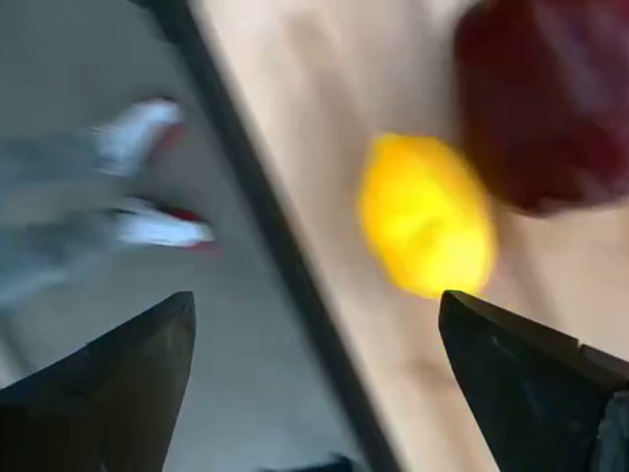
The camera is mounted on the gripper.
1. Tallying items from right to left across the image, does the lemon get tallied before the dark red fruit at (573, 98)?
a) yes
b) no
b
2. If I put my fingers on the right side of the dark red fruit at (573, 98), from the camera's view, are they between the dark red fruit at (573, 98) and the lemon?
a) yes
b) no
b
